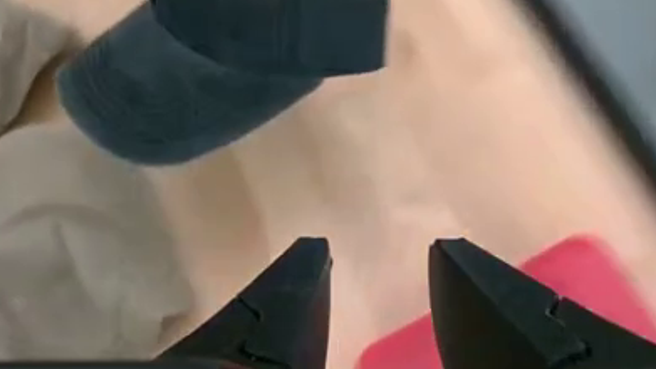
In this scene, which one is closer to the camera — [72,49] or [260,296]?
[260,296]

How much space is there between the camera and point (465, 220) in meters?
0.438

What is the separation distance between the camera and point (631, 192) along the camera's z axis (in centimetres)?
44.4

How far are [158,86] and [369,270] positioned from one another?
0.212 metres

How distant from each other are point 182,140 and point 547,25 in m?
0.360

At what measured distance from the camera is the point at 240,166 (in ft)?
1.506

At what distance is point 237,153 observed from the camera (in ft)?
1.522

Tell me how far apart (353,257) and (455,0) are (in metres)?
0.275

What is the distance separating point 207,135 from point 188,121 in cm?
1.3

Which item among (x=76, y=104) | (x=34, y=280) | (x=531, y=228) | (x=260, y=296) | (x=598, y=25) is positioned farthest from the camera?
(x=598, y=25)

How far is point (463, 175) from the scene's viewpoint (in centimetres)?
45.2

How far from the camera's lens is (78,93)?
1.041 feet

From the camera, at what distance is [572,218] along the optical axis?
0.437 metres

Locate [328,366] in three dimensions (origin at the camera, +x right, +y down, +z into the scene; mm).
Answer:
(0, 131, 398)

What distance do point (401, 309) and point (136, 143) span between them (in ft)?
0.742

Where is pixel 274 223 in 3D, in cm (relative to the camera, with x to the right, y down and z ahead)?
(-4.3, 3.1, 43.9)

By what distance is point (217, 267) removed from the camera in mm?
427

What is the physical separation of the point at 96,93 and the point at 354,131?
222 millimetres

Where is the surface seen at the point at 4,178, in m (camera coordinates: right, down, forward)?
(-0.254, -0.005, 0.421)

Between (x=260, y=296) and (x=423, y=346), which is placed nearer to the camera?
(x=260, y=296)

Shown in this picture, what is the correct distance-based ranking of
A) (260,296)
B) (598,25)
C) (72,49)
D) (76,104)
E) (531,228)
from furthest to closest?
(598,25), (72,49), (531,228), (76,104), (260,296)

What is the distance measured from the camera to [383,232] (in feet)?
1.428

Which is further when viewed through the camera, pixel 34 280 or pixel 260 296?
pixel 34 280
